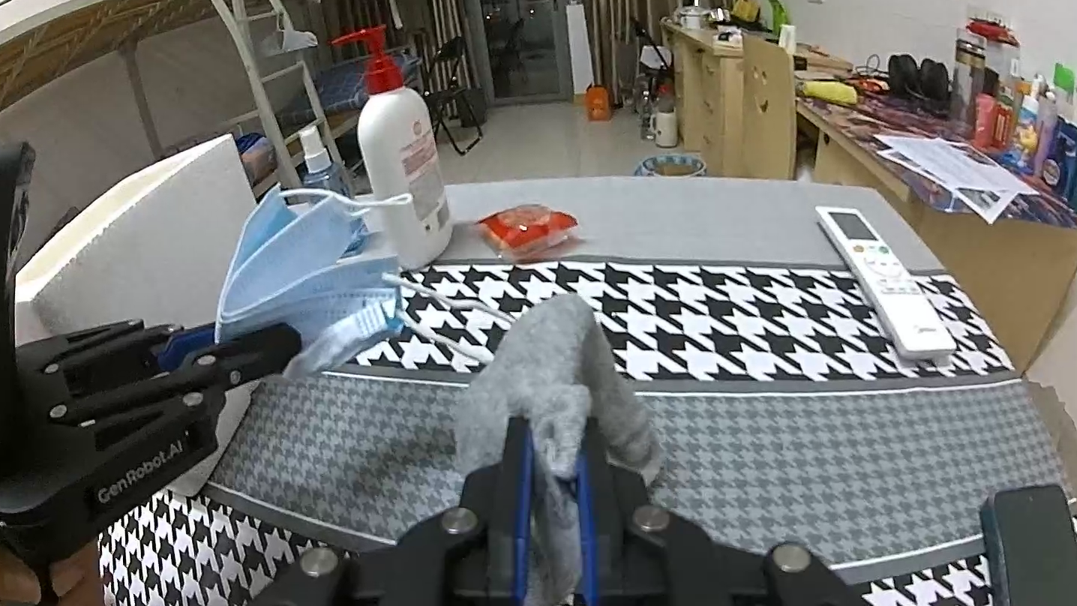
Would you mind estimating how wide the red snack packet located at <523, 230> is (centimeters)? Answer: Somewhere near 6.7 cm.
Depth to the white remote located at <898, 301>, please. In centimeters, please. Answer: The depth is 24.5 cm.
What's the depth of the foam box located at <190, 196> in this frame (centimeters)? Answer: Around 19.7 cm.
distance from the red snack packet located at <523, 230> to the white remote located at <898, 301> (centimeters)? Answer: Somewhere around 27.8 cm.
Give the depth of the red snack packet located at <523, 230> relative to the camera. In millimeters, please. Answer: The camera is 345 mm from the red snack packet located at <523, 230>.
